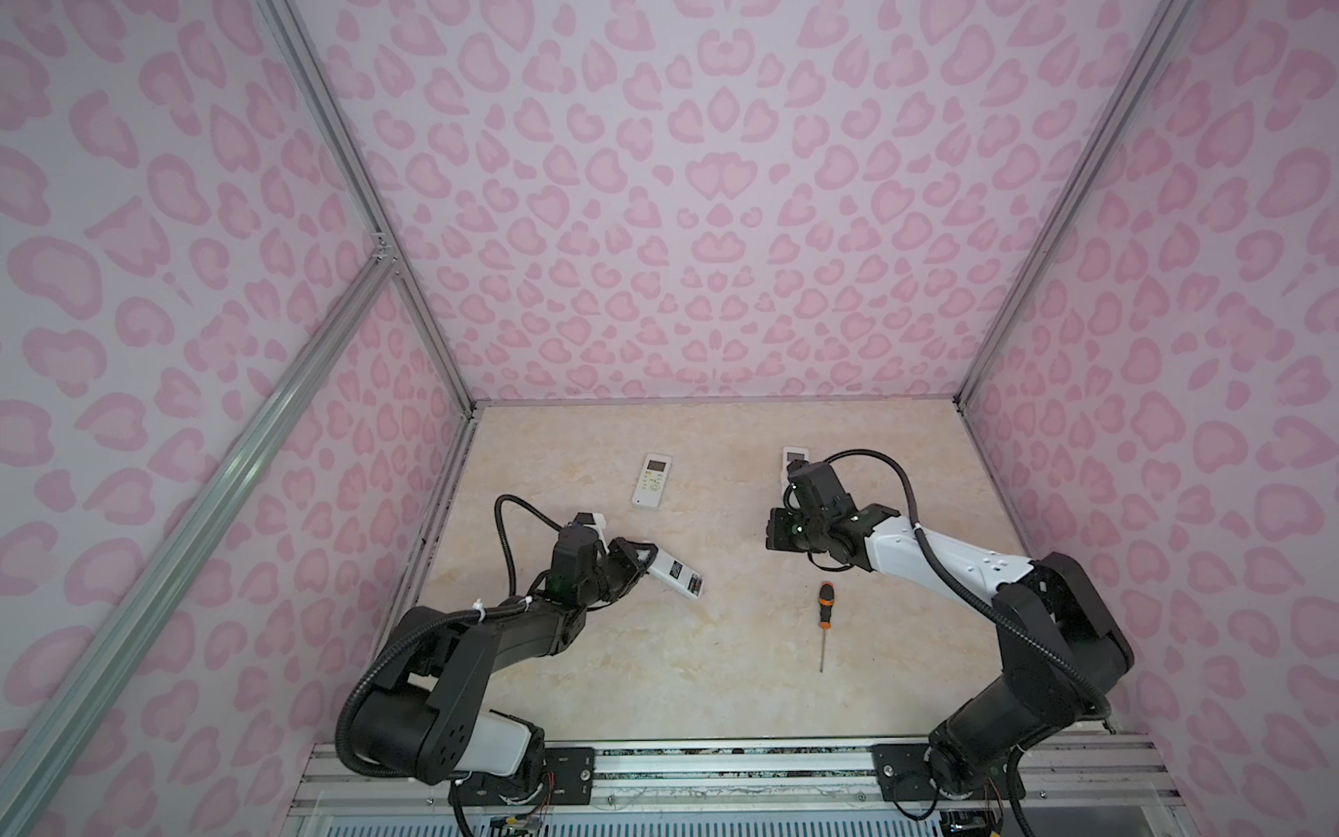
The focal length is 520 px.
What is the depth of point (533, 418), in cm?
120.2
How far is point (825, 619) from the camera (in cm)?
89.0
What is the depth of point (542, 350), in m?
1.147
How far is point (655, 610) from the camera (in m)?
0.909
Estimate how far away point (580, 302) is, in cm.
106.1
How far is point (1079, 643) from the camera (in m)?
0.472
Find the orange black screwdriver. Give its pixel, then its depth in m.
(826, 597), 0.914 m
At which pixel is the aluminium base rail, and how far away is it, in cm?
(704, 775), 76.1 cm
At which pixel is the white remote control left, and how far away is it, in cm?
(653, 478), 106.8 cm
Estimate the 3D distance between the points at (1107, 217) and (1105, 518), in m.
0.496
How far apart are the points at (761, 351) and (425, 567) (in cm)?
81.3
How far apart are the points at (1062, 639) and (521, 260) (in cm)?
98.3
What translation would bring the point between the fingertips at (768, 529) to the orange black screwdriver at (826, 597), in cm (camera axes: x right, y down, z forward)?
10.0, 11.7, -0.9
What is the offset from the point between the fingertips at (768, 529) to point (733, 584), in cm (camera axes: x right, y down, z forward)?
-6.0, 10.1, 1.7
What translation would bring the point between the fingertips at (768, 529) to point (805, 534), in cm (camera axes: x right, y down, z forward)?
3.5, -1.5, -14.0
